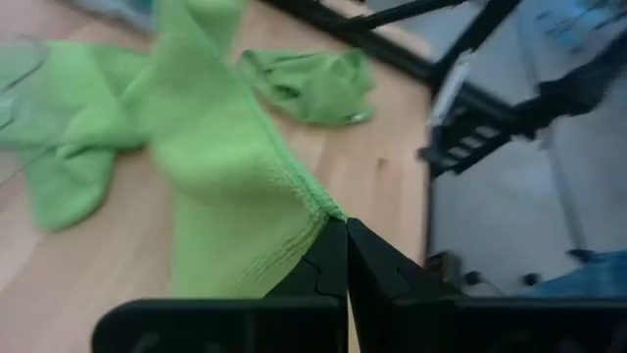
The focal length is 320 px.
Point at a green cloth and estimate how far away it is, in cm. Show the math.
Position in the image: (316, 84)
Endpoints: (256, 88), (373, 87)
Span in pixels = √((373 - 256)² + (88 - 87)²) = 117 px
Physical span ≈ 18.6 cm
Distance = focal length · physical span / span in pixels = 320 · 18.6 / 117 = 50.9 cm
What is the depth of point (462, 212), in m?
1.81
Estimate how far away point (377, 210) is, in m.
0.47
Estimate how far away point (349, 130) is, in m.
0.53
